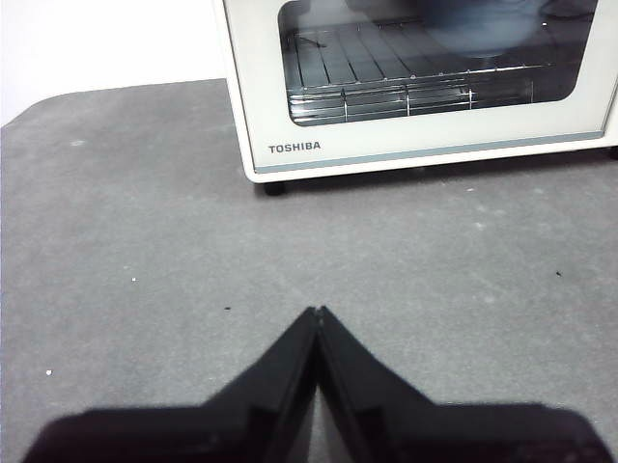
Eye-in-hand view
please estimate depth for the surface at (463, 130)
35.3 centimeters
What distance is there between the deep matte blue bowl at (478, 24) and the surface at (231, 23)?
17.1 centimeters
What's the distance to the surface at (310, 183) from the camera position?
39.9 centimeters
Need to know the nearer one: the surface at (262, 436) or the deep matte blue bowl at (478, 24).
the surface at (262, 436)
